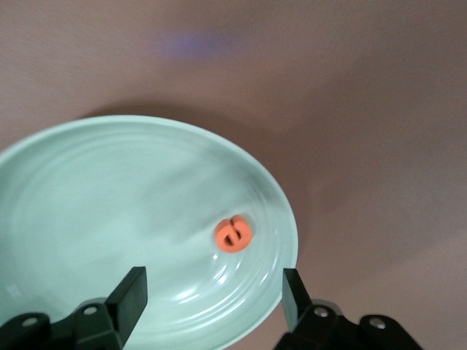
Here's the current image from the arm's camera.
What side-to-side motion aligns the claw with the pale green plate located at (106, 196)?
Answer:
Left: 0.069 meters.
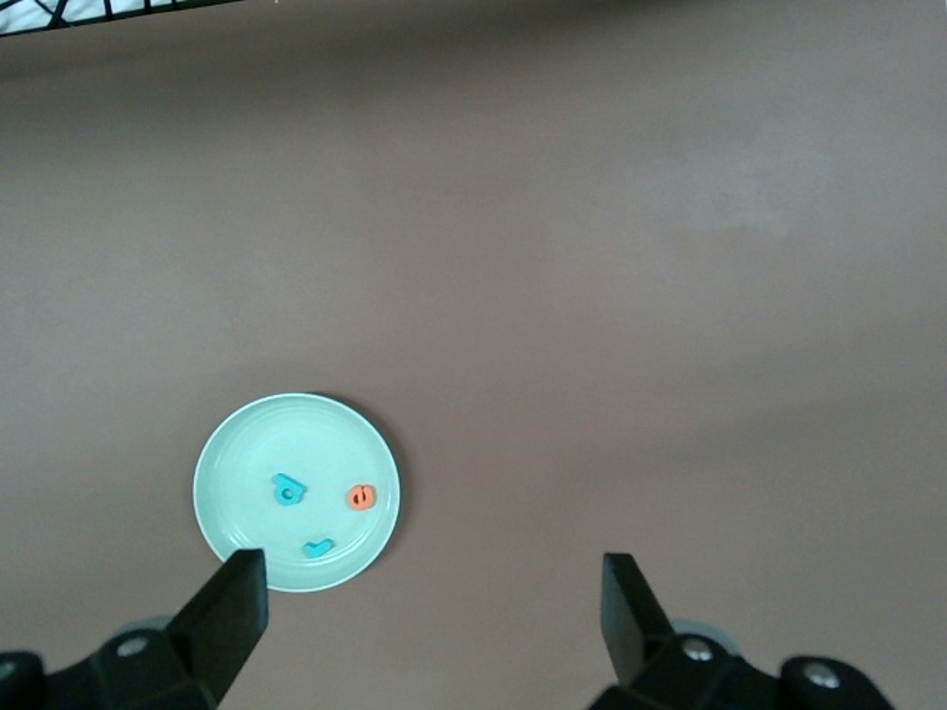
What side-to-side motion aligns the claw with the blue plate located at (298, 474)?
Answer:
Left: 0.164 meters.
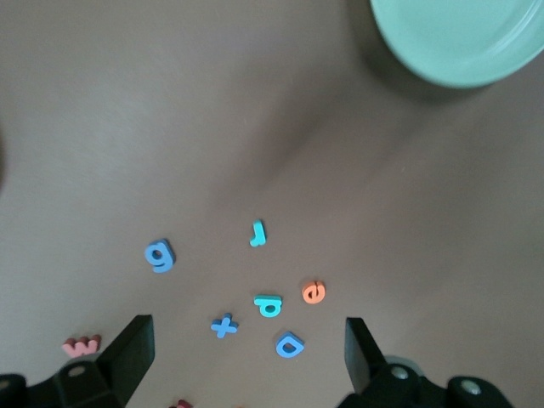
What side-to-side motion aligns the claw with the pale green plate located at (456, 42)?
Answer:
Right: 0.178 meters.
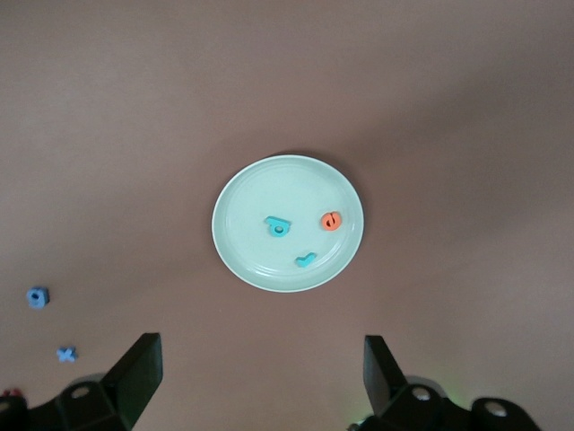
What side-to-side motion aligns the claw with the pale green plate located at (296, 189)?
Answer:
Right: 0.023 meters.
